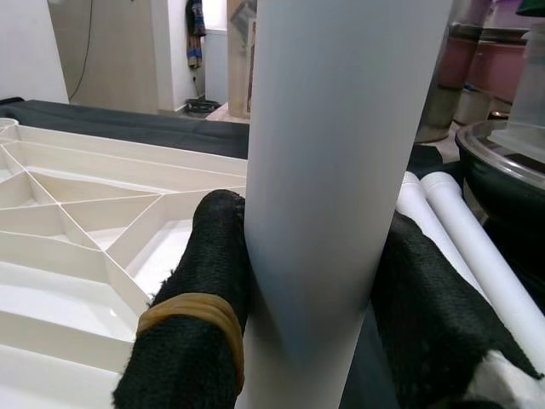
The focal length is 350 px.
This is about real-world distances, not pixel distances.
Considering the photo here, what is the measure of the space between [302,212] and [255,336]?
3.7 centimetres

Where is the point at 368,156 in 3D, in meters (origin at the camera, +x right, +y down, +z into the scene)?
(0.016, -0.007, 0.061)

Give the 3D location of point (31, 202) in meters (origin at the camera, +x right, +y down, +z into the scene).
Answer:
(-0.242, 0.003, 0.344)

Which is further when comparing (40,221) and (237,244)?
(40,221)

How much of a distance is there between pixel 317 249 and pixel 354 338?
1.34 inches

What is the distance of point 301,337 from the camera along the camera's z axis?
78 millimetres

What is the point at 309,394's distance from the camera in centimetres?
9.0

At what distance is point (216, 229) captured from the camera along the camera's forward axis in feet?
0.24

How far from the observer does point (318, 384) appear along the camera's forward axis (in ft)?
0.29

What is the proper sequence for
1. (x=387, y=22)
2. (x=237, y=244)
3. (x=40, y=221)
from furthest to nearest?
(x=40, y=221), (x=237, y=244), (x=387, y=22)

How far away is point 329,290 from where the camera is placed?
0.07m

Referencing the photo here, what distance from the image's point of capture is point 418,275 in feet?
0.22

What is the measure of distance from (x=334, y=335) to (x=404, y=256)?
2.5 cm

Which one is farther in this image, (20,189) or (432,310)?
(20,189)

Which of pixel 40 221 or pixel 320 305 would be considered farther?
pixel 40 221

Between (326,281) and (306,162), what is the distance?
0.99 inches

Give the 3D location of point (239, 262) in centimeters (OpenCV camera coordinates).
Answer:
(-0.7, 1.3, 7.1)

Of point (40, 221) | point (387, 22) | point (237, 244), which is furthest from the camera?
point (40, 221)

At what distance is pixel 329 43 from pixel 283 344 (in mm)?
64

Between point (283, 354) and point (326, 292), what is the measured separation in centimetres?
2.3

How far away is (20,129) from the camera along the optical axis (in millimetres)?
416

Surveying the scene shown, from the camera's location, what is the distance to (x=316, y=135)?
5.9 centimetres

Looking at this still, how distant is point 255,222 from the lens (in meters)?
0.07
